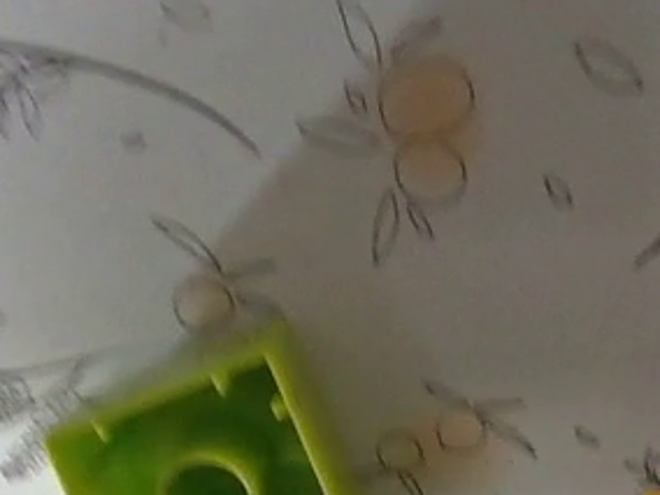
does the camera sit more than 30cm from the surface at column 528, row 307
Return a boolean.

false

